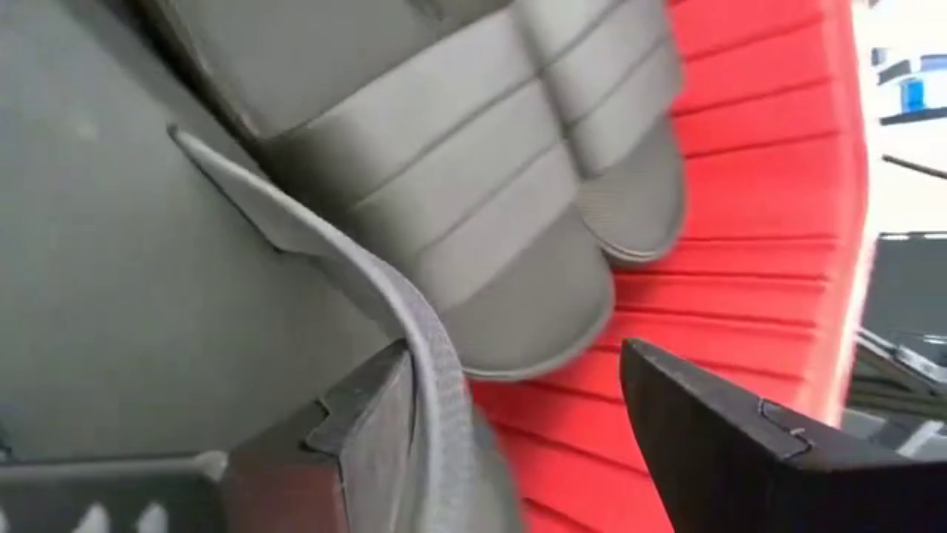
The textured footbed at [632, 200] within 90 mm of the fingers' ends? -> no
